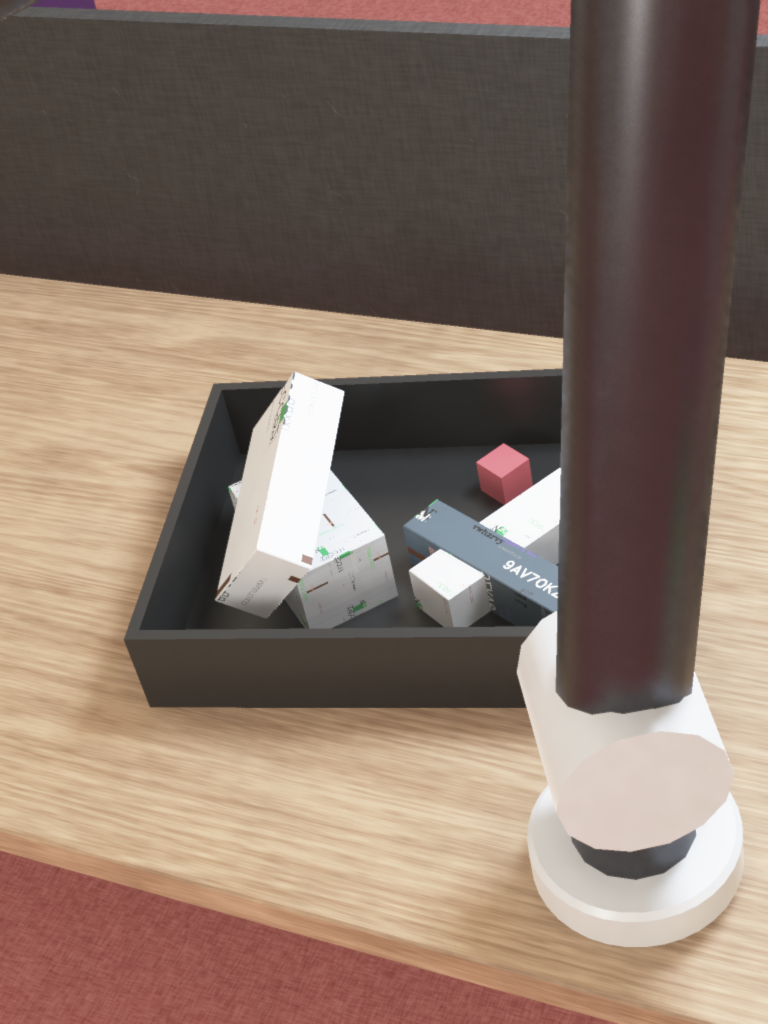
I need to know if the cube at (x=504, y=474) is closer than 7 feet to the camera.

yes

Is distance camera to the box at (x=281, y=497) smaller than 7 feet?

yes

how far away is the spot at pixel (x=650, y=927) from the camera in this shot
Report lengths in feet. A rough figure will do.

3

